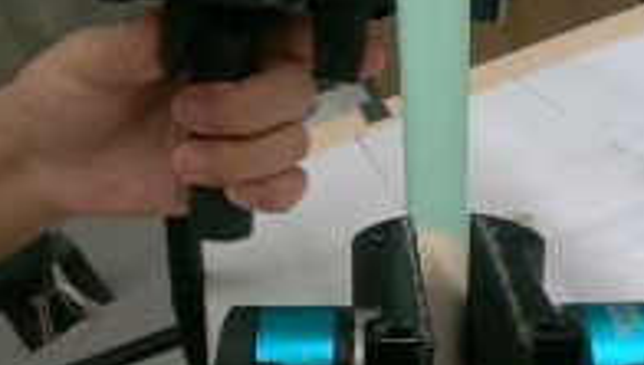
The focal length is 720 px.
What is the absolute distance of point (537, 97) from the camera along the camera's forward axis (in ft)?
1.608

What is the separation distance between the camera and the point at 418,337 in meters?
0.072

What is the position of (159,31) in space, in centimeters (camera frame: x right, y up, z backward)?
(-5.3, 4.9, -24.6)

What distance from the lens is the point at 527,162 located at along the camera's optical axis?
1.369ft

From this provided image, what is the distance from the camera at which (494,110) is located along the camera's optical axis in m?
0.495

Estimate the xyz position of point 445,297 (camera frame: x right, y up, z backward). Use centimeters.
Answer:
(1.6, -1.5, -9.2)

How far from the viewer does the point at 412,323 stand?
74mm

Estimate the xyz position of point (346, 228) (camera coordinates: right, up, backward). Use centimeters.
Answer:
(1.5, -2.8, -42.0)

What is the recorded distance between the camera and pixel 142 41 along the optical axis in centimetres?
24.8

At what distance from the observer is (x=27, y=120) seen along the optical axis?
29.6 centimetres

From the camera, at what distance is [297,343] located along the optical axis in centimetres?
8.2

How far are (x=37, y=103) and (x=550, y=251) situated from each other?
23.4cm

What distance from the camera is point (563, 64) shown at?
0.527 meters

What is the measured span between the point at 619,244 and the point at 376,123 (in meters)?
0.281

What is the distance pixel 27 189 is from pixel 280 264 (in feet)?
0.471

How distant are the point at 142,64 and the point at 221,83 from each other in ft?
0.089
